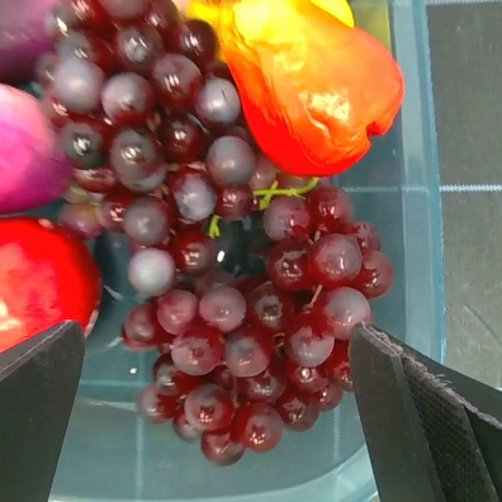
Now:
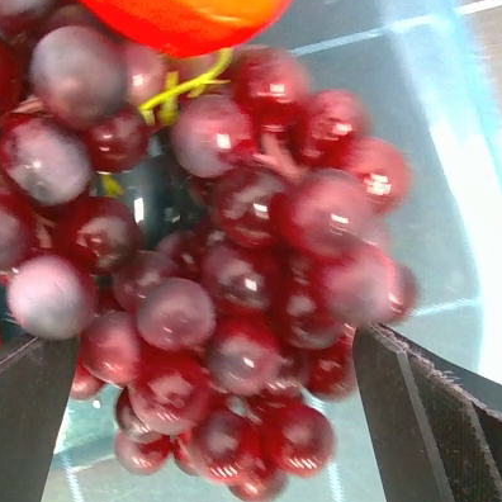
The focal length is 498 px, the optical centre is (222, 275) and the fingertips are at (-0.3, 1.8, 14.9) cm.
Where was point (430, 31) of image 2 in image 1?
[422, 197]
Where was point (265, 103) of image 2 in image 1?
[324, 214]
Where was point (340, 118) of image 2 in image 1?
[363, 236]
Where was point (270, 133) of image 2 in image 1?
[321, 231]
